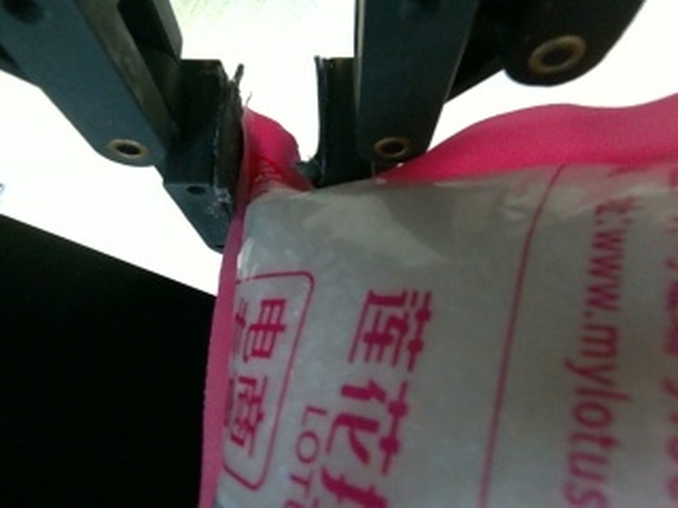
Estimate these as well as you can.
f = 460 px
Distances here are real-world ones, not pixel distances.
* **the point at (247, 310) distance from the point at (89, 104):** 3.6 cm
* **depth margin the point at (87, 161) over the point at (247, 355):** 14.7 cm
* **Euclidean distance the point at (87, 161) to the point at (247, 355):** 18.9 cm
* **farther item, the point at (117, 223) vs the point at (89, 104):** the point at (117, 223)
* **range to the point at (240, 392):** 6.3 cm
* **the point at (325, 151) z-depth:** 8.0 cm
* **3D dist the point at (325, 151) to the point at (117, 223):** 21.3 cm
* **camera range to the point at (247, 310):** 6.9 cm
